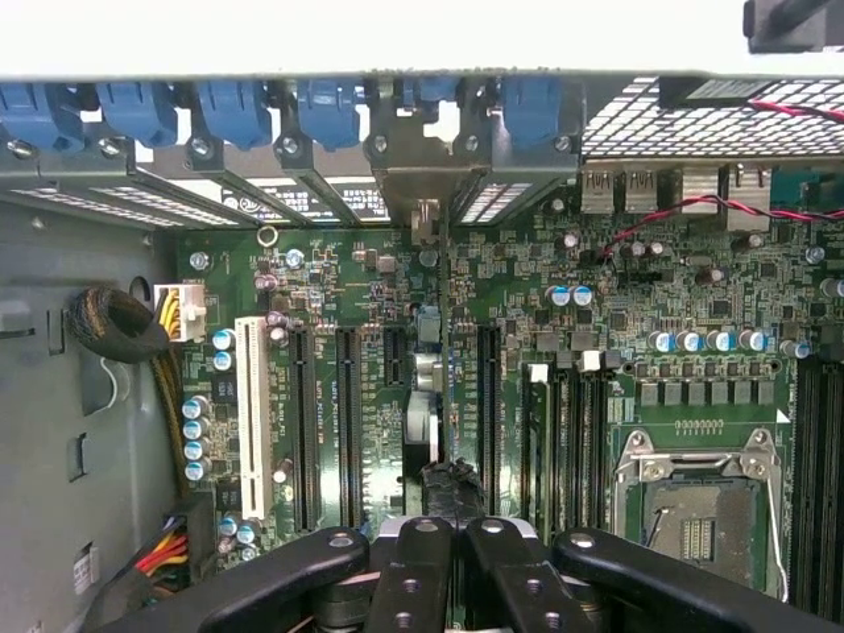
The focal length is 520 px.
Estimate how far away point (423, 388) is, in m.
0.164
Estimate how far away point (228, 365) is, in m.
0.222
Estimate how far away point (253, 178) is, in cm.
13.2
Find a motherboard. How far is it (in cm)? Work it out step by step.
Location: (608, 383)
Opposite edges: (184, 365), (796, 398)
Apparent size = √((796 − 184)² + (398 − 365)²) = 613 px
Actual size ≈ 27.4 cm
Depth = focal length × actual size ÷ apparent size = 520 × 27.4 ÷ 613 = 23.2 cm
